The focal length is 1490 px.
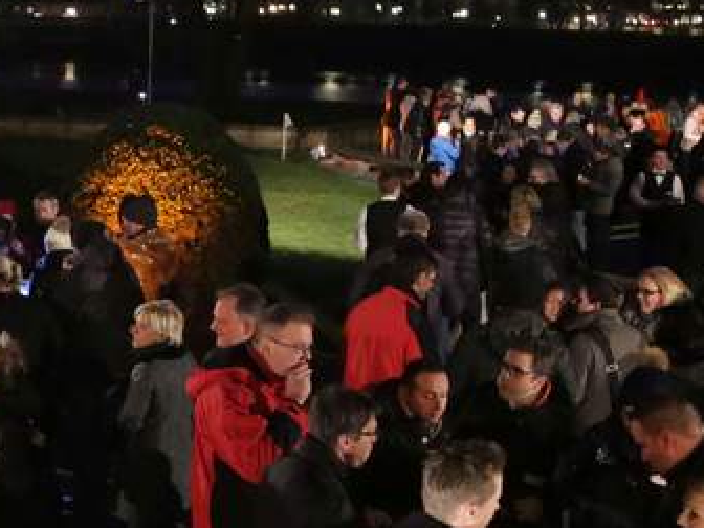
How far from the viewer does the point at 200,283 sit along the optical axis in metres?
11.5

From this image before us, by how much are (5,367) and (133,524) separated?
1531 millimetres

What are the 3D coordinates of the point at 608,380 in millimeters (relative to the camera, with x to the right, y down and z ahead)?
(1188, 540, 6960)

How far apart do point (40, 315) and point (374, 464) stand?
268 centimetres

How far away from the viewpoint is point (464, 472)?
4014 millimetres

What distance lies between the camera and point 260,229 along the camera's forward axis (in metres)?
12.3

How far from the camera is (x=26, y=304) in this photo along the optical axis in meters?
7.56

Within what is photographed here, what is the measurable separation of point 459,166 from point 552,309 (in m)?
8.42

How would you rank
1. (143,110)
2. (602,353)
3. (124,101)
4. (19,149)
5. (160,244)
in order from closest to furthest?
(602,353) → (160,244) → (143,110) → (19,149) → (124,101)

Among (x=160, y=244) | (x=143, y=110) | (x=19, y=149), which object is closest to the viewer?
(x=160, y=244)

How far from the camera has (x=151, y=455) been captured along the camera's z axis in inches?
266

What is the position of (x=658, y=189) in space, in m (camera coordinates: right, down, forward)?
(2.95, -0.72, 14.52)

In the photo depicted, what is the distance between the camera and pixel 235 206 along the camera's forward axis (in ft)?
39.2

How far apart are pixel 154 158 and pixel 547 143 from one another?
7.42 meters

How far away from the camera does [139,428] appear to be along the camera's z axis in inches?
265

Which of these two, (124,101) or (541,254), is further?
(124,101)

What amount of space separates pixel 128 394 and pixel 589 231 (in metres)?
9.66

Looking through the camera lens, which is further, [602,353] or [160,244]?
[160,244]

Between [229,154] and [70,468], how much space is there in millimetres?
3685

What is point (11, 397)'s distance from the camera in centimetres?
568

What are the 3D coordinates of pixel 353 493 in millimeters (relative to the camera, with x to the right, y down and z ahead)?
(3, 831, 5380)

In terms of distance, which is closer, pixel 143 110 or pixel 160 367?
pixel 160 367

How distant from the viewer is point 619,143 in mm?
18767
